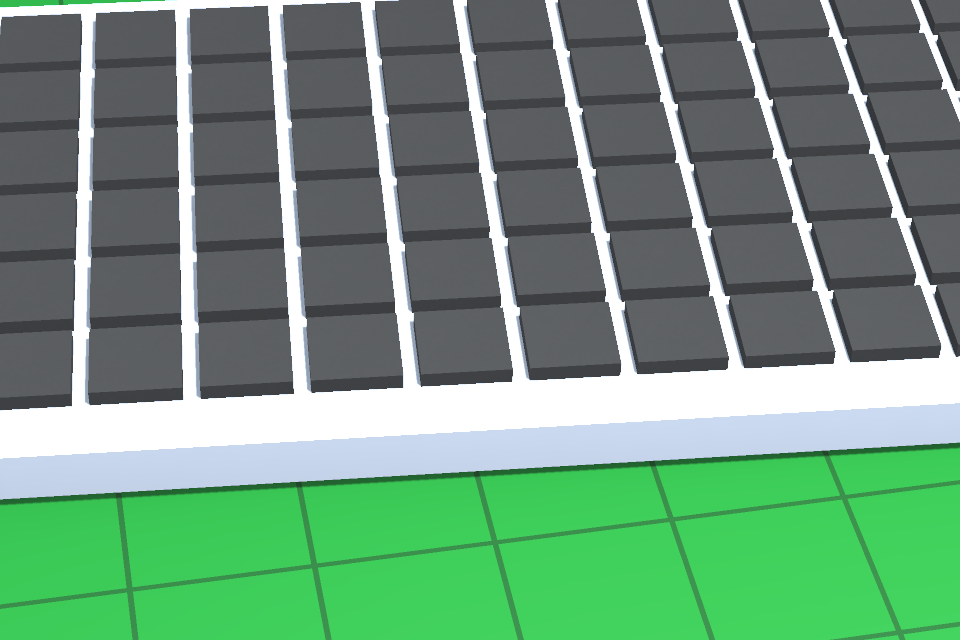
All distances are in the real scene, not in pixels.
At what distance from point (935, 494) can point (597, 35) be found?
0.12 meters

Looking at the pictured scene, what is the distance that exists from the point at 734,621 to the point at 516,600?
3.6 cm

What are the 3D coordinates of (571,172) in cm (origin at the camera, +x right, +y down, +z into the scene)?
(1.7, -2.8, 46.3)

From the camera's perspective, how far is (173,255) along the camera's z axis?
44.3 centimetres

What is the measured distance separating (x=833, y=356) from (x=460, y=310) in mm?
66

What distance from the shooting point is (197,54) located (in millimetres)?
488

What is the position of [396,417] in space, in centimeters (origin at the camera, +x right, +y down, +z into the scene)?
(-1.4, 1.7, 41.8)

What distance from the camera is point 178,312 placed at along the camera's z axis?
17.01 inches

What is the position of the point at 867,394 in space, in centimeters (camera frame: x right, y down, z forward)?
(6.7, 1.3, 42.5)

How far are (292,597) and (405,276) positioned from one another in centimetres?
6.9

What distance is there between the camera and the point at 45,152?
464 mm

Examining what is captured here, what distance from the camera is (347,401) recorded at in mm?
421

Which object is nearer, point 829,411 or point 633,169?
point 829,411

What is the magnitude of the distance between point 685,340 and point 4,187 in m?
0.13

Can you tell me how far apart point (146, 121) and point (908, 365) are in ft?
0.51

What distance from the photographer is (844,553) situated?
0.42 m

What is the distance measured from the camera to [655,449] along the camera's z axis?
1.400ft

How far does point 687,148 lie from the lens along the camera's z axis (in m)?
0.47

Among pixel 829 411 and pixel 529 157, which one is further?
pixel 529 157

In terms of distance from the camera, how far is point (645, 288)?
440 mm
